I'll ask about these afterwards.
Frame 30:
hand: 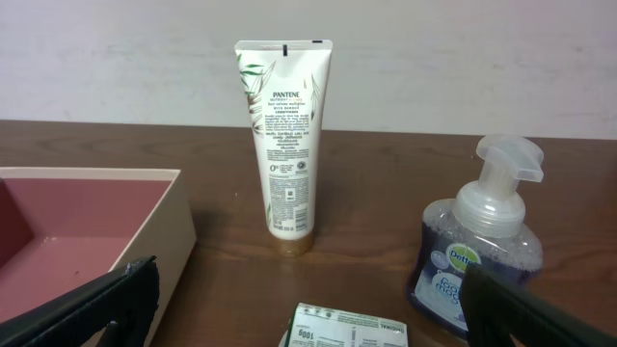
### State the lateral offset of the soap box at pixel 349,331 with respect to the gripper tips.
Right: 1.2 in

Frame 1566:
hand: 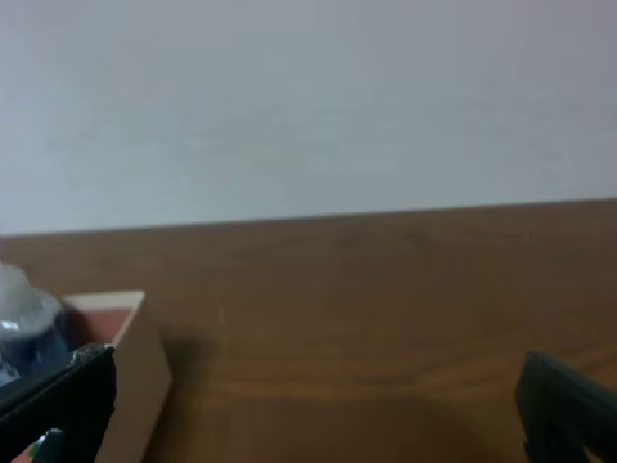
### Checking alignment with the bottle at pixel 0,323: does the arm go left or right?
Left

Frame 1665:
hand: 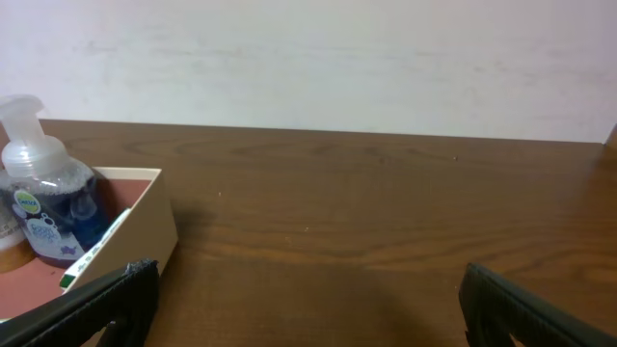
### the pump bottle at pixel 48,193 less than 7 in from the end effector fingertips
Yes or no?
No

